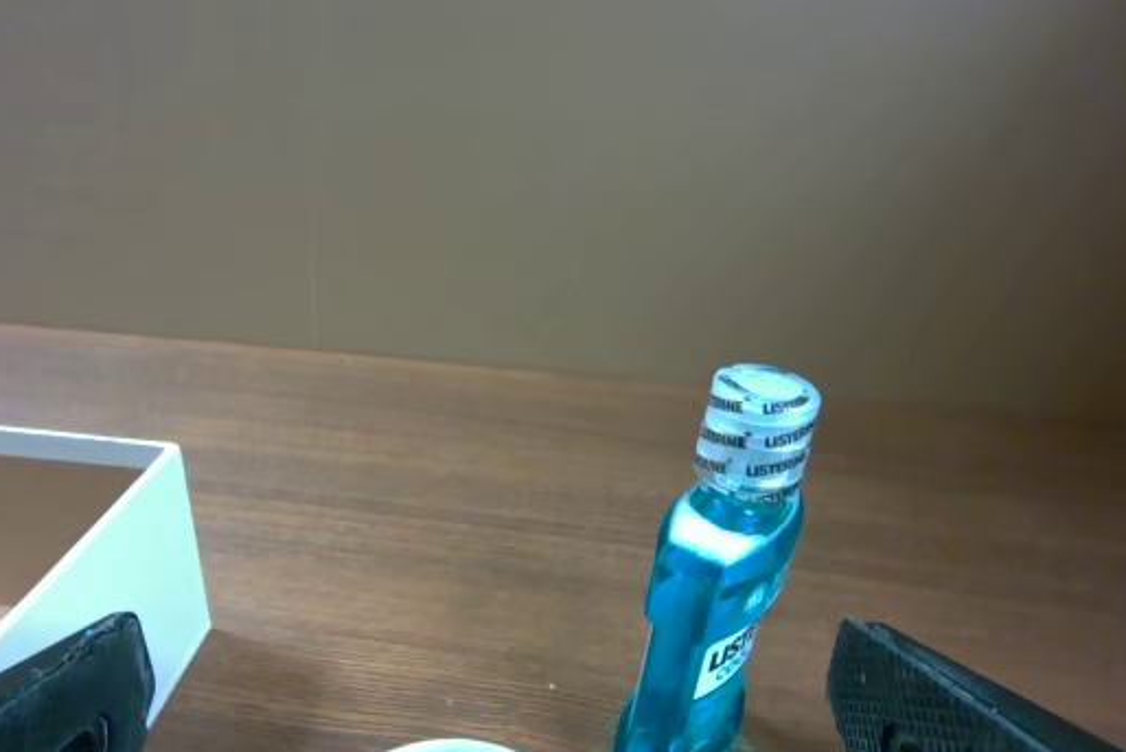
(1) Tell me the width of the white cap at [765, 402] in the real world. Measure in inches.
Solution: Approximately 1.2 inches.
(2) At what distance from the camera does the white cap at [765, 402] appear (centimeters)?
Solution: Approximately 19.9 centimeters.
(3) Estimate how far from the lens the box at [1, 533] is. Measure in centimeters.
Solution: Approximately 32.3 centimeters.
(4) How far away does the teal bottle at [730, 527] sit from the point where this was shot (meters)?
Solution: Approximately 0.210 meters.
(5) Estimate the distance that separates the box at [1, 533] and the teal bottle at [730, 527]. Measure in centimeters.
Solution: Approximately 32.0 centimeters.
